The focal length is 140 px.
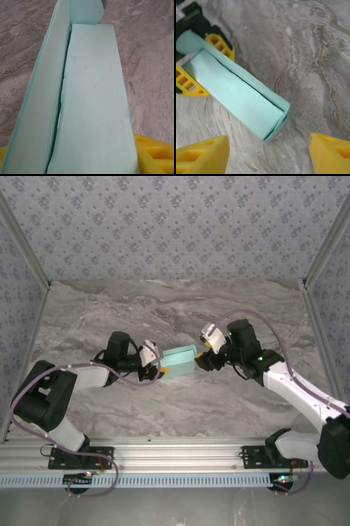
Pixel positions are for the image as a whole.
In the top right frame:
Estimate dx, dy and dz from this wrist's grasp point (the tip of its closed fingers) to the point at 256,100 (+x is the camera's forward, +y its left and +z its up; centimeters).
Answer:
(7.7, 1.1, 2.0)

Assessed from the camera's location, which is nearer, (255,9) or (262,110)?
(262,110)

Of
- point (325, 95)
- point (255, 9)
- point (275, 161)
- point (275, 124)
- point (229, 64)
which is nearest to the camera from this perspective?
point (275, 124)

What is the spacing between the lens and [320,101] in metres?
0.278

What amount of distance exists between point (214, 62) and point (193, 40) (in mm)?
40

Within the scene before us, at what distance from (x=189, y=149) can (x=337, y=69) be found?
0.322 metres

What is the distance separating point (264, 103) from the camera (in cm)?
16.8

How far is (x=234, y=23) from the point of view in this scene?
15.14 inches

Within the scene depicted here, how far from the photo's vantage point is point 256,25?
380 millimetres

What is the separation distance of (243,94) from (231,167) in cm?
13.7

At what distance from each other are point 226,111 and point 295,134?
13.5 cm

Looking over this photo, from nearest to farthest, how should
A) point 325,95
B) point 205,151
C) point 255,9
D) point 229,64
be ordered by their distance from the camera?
1. point 205,151
2. point 229,64
3. point 325,95
4. point 255,9

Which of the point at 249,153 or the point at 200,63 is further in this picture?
the point at 249,153

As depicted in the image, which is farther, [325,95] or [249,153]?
[325,95]

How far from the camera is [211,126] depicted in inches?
10.26

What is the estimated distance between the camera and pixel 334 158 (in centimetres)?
6.1

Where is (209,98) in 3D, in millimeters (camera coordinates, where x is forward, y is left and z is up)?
(286, 108, -23)

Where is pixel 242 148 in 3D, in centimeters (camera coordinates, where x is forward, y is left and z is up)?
(24.2, 3.4, -10.6)

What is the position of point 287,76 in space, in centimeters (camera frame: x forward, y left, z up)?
(30.5, -5.3, 2.2)

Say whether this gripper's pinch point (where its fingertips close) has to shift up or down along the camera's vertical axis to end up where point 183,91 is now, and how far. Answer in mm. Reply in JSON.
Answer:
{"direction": "up", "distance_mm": 30}

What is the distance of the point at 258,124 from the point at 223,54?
3.76 inches

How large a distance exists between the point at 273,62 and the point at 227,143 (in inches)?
9.91

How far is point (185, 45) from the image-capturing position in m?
0.197

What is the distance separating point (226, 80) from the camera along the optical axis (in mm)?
184

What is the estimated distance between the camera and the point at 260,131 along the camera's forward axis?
0.155 metres

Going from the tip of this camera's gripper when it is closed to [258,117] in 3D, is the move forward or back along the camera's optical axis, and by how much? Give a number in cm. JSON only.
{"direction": "forward", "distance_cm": 6.8}

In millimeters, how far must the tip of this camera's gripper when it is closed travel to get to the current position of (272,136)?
72
